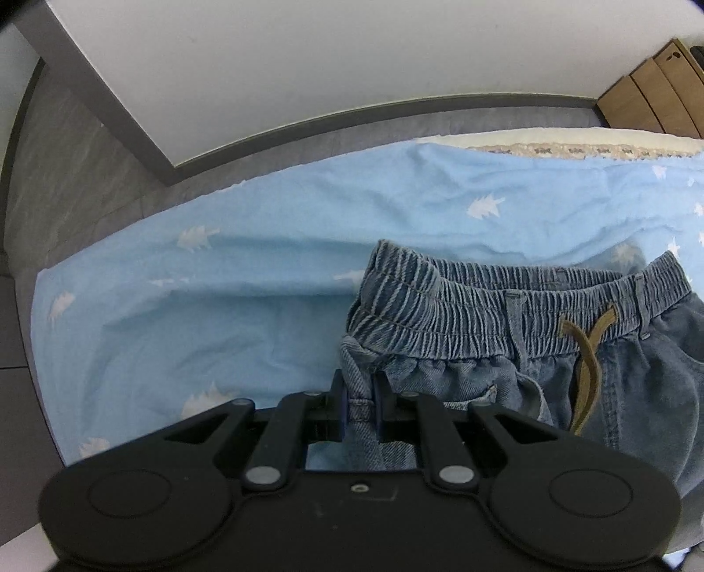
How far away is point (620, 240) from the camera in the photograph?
26.1cm

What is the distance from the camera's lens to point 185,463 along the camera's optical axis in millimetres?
57

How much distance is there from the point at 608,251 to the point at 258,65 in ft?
2.157

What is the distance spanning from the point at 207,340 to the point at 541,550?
219mm

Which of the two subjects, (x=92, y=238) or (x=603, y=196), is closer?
(x=603, y=196)

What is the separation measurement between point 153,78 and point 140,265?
1.542ft

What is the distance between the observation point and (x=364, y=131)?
2.677 feet

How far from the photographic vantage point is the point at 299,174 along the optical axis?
0.246 m

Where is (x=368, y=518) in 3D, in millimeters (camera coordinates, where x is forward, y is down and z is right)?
(47, 38, 2)

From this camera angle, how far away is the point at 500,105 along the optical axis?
85.6cm

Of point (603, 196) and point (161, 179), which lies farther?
point (161, 179)

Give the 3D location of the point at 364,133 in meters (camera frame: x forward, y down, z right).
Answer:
(0.815, -0.452, 0.014)

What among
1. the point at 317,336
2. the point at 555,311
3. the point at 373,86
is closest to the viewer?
the point at 555,311

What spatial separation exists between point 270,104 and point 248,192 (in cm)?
54.9

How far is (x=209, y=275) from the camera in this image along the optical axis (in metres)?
0.215

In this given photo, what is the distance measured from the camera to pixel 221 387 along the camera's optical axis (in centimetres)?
19.7

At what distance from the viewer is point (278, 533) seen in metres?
0.042
